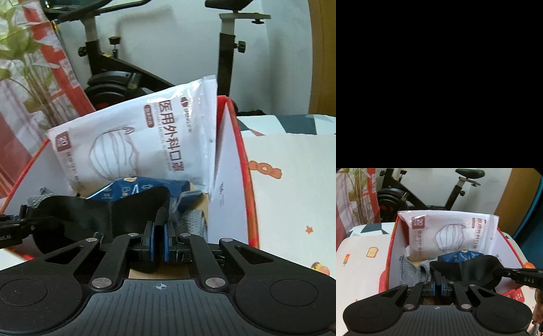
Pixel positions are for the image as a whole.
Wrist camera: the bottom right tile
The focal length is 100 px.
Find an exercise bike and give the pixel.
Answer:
(413, 194)

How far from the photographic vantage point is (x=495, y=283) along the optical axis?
0.170 metres

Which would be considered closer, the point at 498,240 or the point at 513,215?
the point at 498,240

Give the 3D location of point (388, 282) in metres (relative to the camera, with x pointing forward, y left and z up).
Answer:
(0.109, 0.062, -0.035)

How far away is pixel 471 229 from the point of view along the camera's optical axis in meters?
0.250

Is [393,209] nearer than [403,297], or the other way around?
[403,297]

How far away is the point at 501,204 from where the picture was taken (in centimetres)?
49.4

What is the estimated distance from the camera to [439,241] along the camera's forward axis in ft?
0.785

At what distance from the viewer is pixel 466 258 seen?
0.227 m

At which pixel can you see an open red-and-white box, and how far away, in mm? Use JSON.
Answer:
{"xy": [394, 250], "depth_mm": 152}

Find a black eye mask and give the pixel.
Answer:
(465,270)

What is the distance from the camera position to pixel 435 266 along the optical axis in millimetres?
154

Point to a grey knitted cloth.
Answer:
[412,271]

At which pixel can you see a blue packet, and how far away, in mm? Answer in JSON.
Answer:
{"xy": [459, 256], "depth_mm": 227}

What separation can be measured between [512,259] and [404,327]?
0.282 meters

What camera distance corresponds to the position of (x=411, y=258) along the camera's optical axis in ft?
0.814

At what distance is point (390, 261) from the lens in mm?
128

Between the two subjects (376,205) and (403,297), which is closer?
(403,297)

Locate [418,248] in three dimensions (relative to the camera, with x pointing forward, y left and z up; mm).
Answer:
(232, 48, 17)

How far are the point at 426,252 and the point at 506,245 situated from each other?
0.762 ft

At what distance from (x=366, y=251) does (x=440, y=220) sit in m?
0.263

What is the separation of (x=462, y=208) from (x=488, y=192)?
485 mm
